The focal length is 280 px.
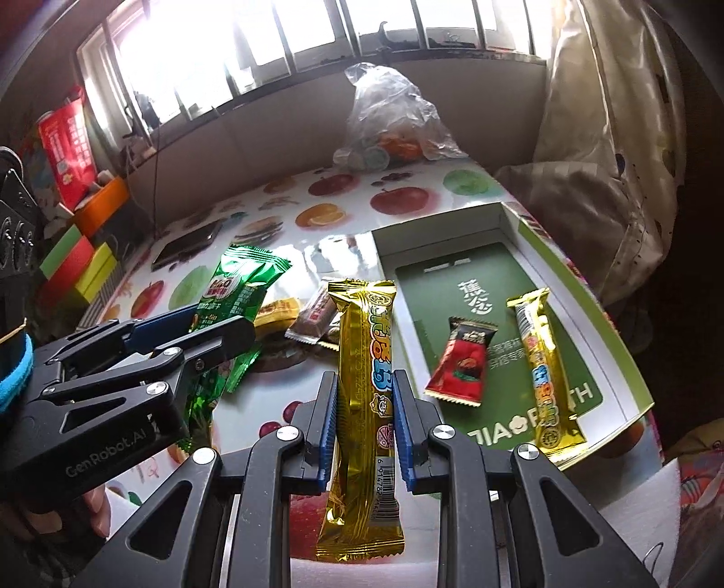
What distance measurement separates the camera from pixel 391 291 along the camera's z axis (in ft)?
0.464

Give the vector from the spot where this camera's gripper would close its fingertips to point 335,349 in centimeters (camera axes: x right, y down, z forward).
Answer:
(-2.1, -0.4, 8.7)

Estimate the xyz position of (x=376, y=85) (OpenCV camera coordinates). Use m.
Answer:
(0.025, -0.356, 0.340)

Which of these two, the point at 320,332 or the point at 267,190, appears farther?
the point at 267,190

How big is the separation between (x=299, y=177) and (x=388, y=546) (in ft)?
1.949

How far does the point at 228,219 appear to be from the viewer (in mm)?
477

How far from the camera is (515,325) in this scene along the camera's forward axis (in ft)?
0.649

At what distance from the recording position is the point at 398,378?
111mm

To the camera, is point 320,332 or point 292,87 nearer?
point 320,332

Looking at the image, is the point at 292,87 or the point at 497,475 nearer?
the point at 497,475

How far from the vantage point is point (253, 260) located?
15.4 centimetres

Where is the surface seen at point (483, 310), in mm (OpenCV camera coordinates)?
(101, 2, 215)

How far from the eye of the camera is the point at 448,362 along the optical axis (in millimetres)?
181

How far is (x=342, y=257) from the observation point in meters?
0.308

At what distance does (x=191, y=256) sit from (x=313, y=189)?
0.817ft

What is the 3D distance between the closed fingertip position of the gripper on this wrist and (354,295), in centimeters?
4.3

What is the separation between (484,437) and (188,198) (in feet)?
2.476

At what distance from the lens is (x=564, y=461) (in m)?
0.109

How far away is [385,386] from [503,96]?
0.676m

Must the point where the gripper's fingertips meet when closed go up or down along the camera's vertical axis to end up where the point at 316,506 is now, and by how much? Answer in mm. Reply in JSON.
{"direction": "down", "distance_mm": 95}

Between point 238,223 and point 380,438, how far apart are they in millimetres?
461

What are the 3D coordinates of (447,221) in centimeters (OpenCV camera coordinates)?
(8.9, -8.8, 26.7)

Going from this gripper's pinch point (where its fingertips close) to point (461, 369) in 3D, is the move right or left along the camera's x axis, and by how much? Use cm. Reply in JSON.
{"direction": "right", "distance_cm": 6.6}

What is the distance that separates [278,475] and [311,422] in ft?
0.084

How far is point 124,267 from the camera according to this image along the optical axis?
1.673 ft

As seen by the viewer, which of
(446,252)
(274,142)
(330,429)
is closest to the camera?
(330,429)

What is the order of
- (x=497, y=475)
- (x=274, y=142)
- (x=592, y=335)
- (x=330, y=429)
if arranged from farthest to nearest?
1. (x=274, y=142)
2. (x=592, y=335)
3. (x=330, y=429)
4. (x=497, y=475)
